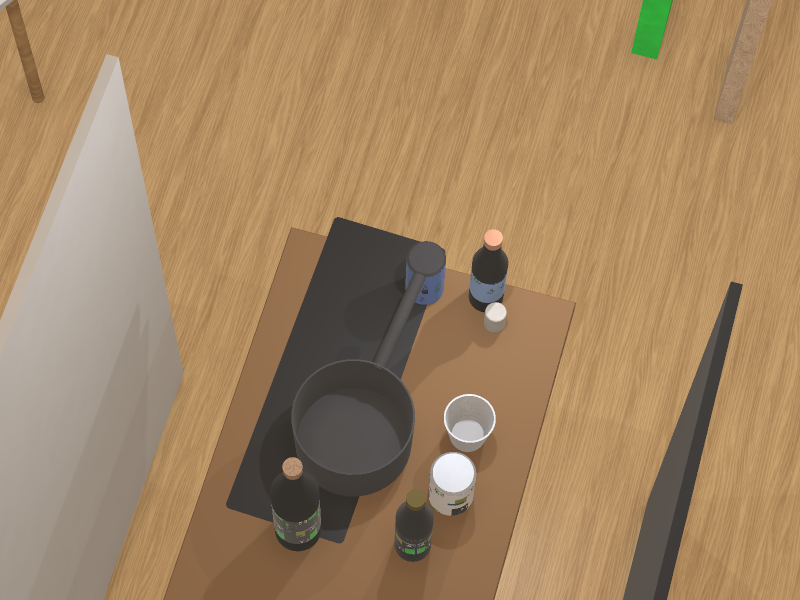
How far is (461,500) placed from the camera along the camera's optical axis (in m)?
3.387

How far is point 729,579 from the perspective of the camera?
4336 millimetres

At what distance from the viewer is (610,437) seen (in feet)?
14.633

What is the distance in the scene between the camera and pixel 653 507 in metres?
4.034

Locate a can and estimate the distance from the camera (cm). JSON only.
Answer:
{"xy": [452, 483], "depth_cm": 336.0}

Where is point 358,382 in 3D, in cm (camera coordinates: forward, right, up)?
(351.7, -6.9, -13.8)

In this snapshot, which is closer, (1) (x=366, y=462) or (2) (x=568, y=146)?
(1) (x=366, y=462)

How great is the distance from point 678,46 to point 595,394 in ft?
2.929

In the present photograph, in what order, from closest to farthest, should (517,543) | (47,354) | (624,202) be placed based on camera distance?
(47,354) → (517,543) → (624,202)

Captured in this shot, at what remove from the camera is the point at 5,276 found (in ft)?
15.065

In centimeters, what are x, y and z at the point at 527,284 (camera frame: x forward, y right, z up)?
(460.3, 27.9, 3.4)

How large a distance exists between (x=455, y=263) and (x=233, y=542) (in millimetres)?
1343

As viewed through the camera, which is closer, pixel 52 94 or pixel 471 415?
pixel 471 415

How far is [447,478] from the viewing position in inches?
132.42

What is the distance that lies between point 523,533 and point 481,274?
3.423 ft

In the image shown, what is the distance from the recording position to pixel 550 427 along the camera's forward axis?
14.656 ft

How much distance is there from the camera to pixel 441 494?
132.56 inches

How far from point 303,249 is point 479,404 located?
433 mm
